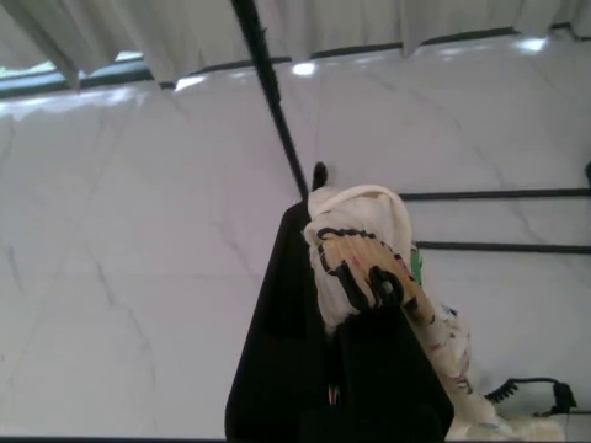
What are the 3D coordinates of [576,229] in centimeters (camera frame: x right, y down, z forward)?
(69.0, 2.0, 99.8)

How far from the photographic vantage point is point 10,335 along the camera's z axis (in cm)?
113.3

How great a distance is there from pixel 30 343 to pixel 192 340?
502 mm

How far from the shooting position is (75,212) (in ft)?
4.43

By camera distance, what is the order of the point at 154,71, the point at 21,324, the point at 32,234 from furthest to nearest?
the point at 154,71 > the point at 32,234 > the point at 21,324

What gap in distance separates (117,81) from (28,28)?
39.0 centimetres

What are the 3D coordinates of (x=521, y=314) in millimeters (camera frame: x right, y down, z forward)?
(513, 212, 920)

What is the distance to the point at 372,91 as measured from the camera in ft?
4.58

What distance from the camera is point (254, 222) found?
119.5 cm

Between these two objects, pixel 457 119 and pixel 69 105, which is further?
pixel 69 105

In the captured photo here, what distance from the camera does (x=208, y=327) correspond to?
103.8cm

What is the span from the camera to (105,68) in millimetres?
1643

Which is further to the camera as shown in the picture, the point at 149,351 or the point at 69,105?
the point at 69,105

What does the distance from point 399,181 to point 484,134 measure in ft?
0.98

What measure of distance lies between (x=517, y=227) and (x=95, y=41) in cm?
156.8

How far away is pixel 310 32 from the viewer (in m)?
1.46

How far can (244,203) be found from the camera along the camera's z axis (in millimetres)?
1240

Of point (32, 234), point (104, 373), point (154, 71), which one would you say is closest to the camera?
point (104, 373)

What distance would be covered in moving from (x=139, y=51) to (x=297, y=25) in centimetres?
59.3

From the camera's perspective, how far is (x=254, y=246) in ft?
3.77

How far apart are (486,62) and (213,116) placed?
0.97 metres

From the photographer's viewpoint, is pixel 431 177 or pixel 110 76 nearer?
pixel 431 177

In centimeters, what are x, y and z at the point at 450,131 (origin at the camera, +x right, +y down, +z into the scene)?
(47.4, -27.8, 124.2)
